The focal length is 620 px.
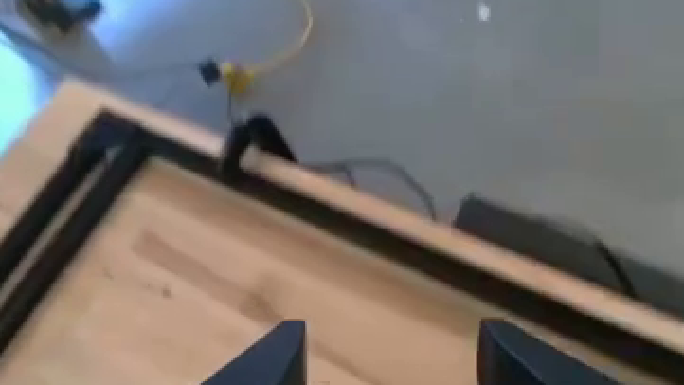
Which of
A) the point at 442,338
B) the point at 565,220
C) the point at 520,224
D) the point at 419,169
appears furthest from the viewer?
the point at 419,169

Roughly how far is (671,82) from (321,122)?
89.0cm

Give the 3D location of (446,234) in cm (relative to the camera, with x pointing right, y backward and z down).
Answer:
(8.4, -49.2, 3.4)

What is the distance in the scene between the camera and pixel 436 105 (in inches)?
65.42

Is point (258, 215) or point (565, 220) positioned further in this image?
point (565, 220)

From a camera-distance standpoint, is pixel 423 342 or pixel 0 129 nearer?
pixel 423 342

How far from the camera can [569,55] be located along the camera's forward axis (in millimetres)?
1625

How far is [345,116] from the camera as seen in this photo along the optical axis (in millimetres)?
1725

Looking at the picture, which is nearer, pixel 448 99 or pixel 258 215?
pixel 258 215

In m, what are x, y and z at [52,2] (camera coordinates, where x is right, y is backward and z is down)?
(-0.968, -2.088, -0.630)

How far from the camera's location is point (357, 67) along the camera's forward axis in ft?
5.936

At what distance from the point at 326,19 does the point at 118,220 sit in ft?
4.805

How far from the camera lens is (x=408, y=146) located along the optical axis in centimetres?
161.8

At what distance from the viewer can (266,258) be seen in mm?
534

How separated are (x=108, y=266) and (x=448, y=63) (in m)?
1.326

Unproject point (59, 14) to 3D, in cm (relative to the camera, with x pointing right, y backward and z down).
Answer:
(-95.6, -211.5, -60.1)

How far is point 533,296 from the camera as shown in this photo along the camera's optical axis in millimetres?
445

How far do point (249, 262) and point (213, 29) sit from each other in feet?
5.501

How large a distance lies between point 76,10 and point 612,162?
6.072 ft

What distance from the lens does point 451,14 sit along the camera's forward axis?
181.0 centimetres

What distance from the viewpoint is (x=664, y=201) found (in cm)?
135.8

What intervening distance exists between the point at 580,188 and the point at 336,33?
2.876 ft

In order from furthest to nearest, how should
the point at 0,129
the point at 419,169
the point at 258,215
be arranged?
the point at 0,129, the point at 419,169, the point at 258,215
